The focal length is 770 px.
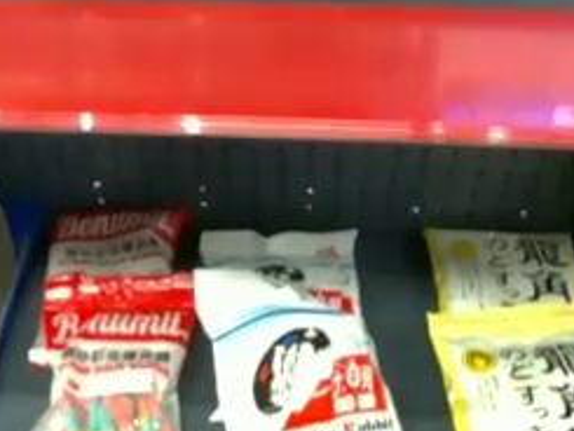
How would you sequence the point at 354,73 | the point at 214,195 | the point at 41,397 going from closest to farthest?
the point at 354,73 → the point at 41,397 → the point at 214,195

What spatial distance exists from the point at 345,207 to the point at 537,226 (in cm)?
14.7

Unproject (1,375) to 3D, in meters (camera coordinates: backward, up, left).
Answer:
(-0.512, -0.110, 0.195)

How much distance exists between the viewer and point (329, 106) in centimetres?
22.0

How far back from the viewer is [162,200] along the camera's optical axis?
590 mm

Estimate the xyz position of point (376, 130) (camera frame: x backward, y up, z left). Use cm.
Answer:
(-22.2, 2.4, -2.5)

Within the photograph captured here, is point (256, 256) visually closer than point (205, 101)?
No

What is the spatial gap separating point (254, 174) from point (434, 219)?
0.143 metres

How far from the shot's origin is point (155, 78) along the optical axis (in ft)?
0.720

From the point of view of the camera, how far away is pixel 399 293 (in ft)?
1.850

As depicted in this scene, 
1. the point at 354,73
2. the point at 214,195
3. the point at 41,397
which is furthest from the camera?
the point at 214,195

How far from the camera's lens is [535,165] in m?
0.558

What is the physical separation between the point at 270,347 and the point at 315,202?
15.5 cm

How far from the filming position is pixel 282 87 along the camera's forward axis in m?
0.219

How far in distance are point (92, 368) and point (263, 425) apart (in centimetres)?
11.6

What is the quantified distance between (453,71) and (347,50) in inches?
1.15

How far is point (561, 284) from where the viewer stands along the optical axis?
552 millimetres

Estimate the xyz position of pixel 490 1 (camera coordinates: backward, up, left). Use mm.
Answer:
(-214, 57, -54)

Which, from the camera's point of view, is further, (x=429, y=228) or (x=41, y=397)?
(x=429, y=228)

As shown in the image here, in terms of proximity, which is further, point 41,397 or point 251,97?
point 41,397

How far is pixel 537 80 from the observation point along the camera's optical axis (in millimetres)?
215

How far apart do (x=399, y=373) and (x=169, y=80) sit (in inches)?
13.75

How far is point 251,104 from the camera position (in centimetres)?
22.1
